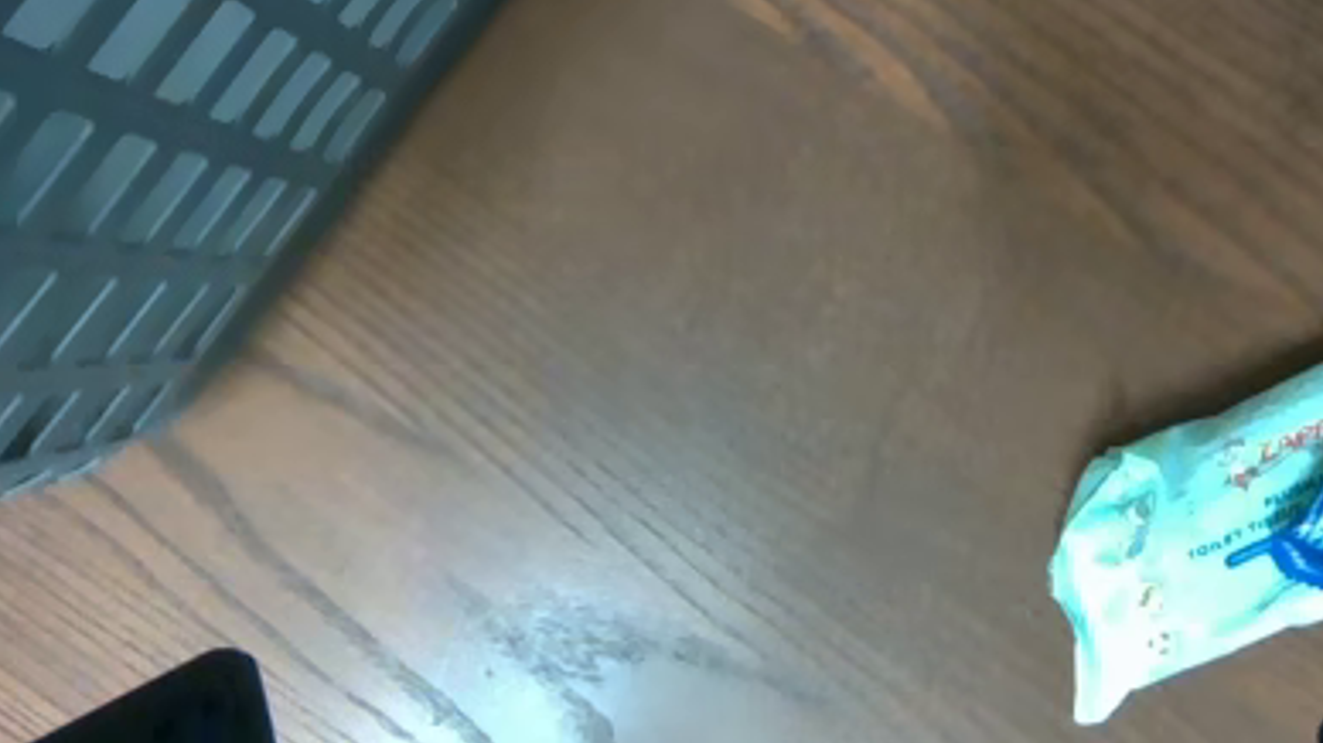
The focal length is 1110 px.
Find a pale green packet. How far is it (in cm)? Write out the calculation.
Position in the image: (1184, 495)
Opposite edges: (1183, 423), (1271, 631)
Size in pixels = sqrt((1271 - 1183)^2 + (631 - 423)^2) = 226 px
True size ≈ 6.5 cm
Distance from the camera = focal length * true size / size in pixels = 1110 * 6.5 / 226 = 31.9 cm
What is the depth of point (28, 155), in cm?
20.7
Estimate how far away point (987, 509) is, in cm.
36.5
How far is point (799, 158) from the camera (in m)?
0.38
